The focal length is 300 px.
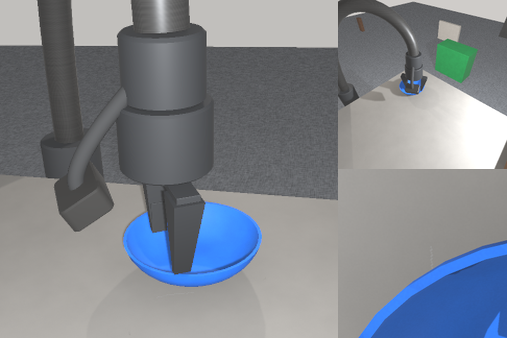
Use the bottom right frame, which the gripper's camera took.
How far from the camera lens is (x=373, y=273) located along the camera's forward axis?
121mm

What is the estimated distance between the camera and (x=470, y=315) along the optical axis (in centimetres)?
12.2

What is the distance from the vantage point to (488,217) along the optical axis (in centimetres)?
10.7

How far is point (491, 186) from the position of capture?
102 mm

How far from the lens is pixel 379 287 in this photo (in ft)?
0.407

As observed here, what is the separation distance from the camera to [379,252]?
0.384 feet

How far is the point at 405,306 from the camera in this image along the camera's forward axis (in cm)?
10.0

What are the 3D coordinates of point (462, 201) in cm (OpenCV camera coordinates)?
(1.4, -1.8, 10.5)

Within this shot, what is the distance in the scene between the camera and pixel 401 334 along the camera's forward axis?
0.114 m

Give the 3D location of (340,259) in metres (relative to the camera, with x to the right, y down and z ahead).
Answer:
(-0.032, 0.002, 0.120)

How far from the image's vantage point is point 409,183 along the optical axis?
4.10 inches

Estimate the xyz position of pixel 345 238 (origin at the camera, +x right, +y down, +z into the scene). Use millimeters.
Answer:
(-29, -6, 116)
